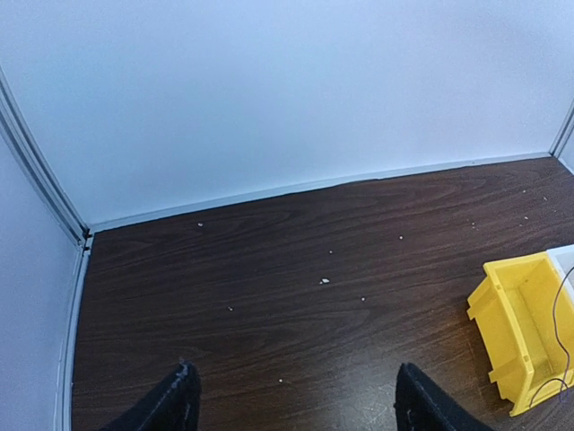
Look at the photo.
Q1. I need to know whether the yellow bin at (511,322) is less than 13 cm from the hand's fingertips. Answer yes or no.
A1. no

